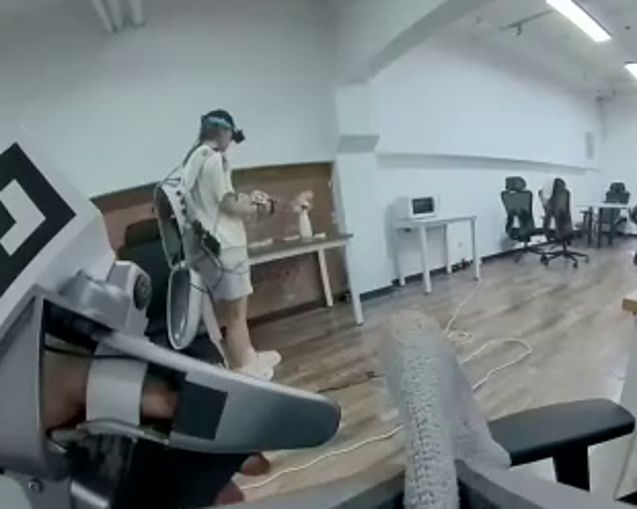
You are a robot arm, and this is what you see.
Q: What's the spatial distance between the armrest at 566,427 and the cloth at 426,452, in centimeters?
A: 38.6
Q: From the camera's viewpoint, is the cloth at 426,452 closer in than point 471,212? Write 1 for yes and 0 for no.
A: 1
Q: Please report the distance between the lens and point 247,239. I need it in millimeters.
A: 2916
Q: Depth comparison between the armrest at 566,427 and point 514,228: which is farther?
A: point 514,228
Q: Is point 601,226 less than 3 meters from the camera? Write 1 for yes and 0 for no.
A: 0
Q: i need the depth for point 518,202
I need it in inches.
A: 139.0
